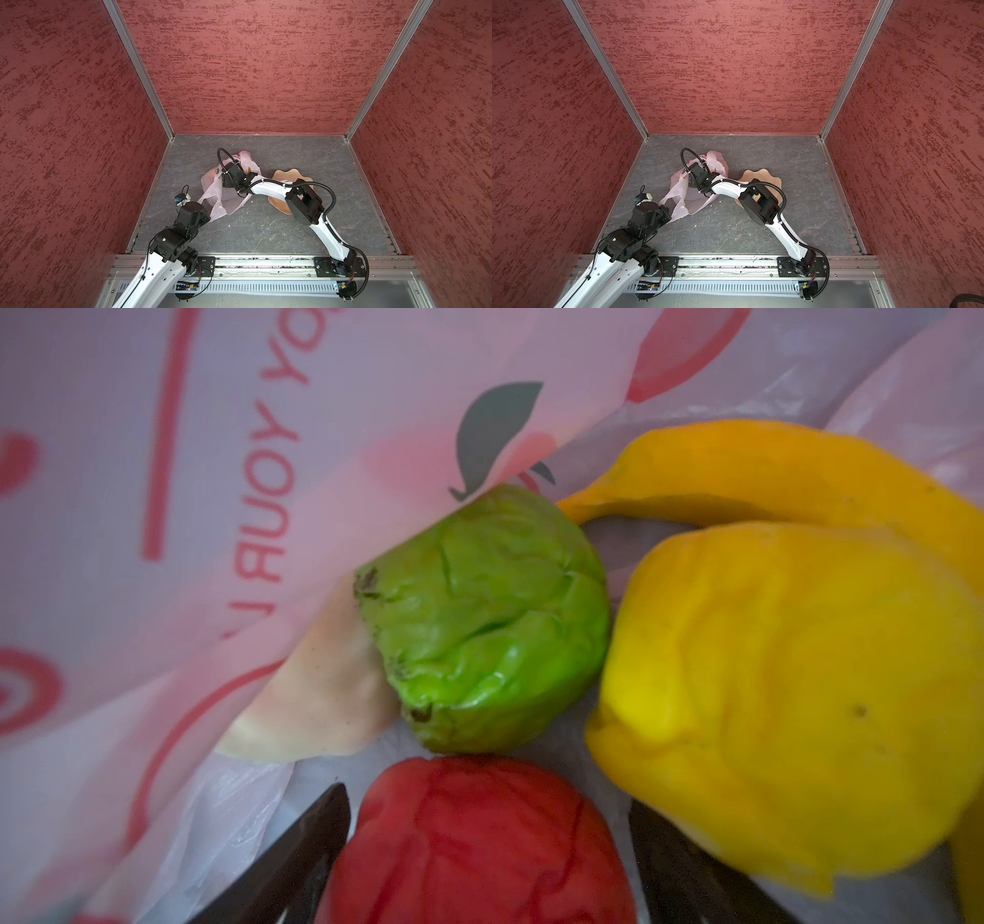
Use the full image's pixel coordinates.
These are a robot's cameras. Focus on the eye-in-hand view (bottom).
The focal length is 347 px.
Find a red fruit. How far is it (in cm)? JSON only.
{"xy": [479, 840], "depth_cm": 7.5}
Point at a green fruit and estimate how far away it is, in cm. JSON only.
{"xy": [489, 618], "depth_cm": 8.5}
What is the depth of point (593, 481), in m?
0.137
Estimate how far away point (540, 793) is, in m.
0.088
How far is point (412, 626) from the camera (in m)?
0.087
